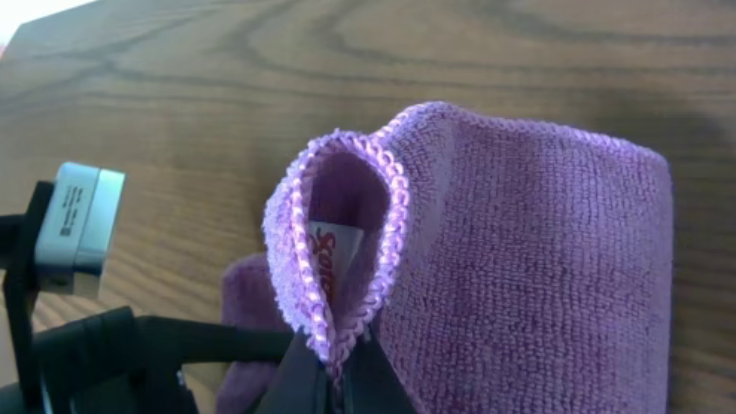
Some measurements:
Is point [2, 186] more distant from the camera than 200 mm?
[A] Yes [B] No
[A]
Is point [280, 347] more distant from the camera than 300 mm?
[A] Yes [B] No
[B]
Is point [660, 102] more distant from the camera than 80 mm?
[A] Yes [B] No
[A]
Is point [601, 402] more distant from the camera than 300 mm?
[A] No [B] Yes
[A]
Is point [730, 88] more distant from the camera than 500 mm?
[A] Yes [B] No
[B]
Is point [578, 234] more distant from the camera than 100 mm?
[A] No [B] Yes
[B]
